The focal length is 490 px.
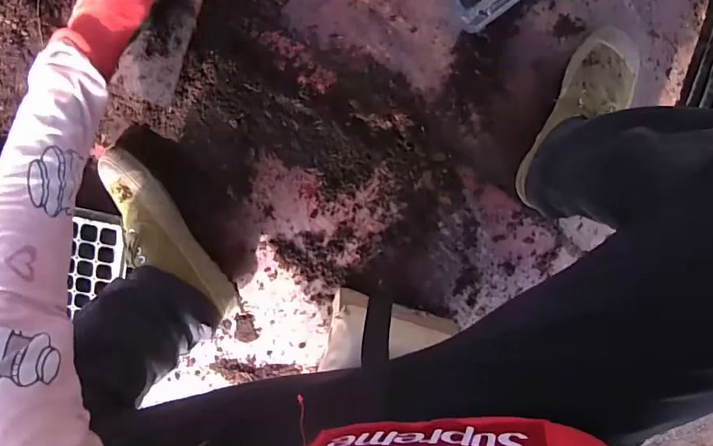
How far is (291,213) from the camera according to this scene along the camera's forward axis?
1.939 ft

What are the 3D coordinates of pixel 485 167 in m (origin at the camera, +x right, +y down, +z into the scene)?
(0.157, -0.066, 0.577)

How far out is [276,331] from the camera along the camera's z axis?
2.098 ft

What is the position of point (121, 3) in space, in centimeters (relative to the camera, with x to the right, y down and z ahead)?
(-18.1, -17.2, 32.2)

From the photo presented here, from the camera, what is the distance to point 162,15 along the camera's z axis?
1.341 ft

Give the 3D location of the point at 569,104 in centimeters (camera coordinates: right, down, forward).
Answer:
(24.4, -13.3, 50.9)

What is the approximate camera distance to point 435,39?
52.8 centimetres

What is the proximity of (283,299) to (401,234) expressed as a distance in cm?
17.4

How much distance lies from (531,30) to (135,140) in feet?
1.614

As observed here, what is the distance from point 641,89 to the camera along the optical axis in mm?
550

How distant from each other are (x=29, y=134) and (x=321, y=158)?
1.091ft

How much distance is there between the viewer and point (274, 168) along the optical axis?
57.3cm

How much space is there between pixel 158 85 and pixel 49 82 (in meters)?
0.151

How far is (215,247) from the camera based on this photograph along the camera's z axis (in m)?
0.600

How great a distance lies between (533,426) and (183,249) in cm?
42.1

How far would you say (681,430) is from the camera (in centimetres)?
74.8

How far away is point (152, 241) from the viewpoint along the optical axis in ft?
1.674
